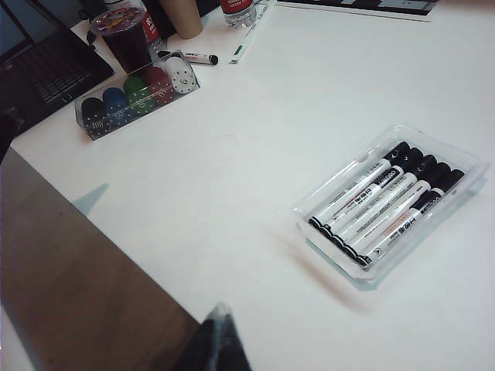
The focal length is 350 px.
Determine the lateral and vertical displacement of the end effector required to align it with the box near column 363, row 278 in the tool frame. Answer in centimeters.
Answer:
right by 10.5 centimeters and down by 15.3 centimeters
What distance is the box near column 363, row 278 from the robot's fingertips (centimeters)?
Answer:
24.6 centimeters
